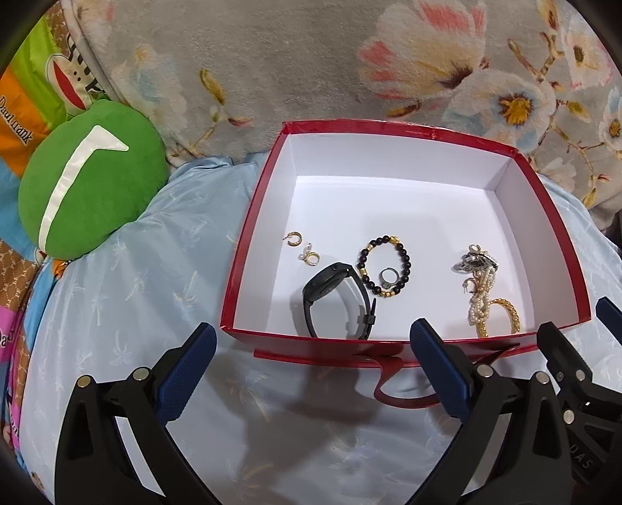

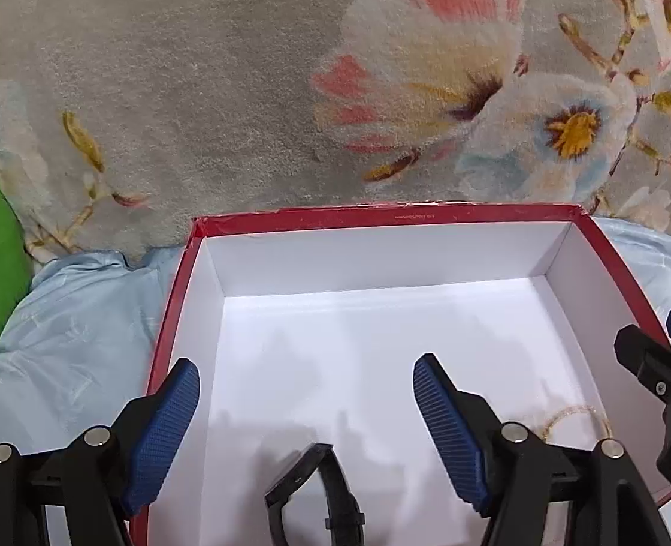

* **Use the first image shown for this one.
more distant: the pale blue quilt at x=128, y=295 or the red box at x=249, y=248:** pale blue quilt
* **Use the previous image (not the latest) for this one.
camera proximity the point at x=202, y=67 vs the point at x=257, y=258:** point at x=257, y=258
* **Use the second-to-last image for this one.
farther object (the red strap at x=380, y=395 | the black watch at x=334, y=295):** black watch
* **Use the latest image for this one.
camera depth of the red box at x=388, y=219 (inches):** 10.6
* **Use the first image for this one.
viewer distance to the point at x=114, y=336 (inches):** 8.3
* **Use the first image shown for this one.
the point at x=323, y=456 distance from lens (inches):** 5.6
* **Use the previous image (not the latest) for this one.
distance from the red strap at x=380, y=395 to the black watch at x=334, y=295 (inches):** 4.4
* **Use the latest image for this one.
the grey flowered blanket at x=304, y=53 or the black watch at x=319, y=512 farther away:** grey flowered blanket
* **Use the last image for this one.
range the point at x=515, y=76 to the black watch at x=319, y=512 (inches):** 14.3
